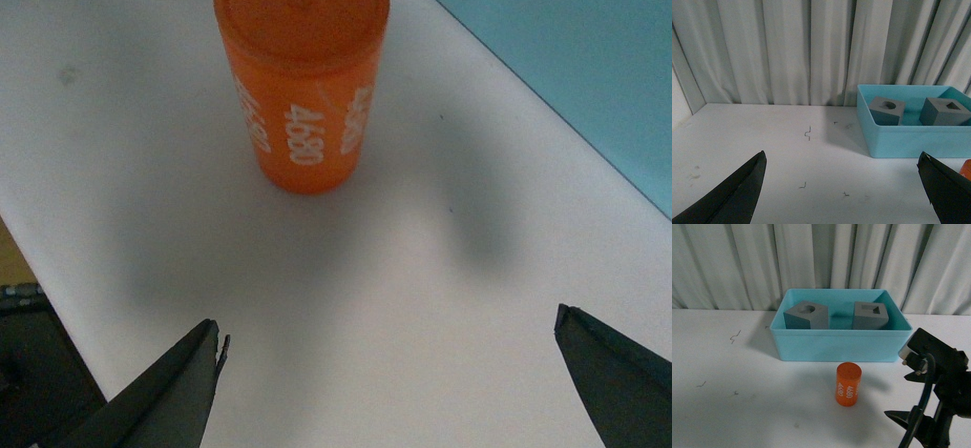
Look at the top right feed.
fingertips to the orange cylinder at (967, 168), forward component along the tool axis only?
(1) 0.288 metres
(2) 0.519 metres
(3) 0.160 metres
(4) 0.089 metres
3
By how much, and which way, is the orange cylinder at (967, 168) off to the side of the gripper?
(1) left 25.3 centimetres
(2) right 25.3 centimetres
2
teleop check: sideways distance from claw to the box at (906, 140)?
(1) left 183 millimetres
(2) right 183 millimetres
2
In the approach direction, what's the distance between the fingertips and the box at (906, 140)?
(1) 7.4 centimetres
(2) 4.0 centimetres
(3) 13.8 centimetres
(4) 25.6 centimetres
4
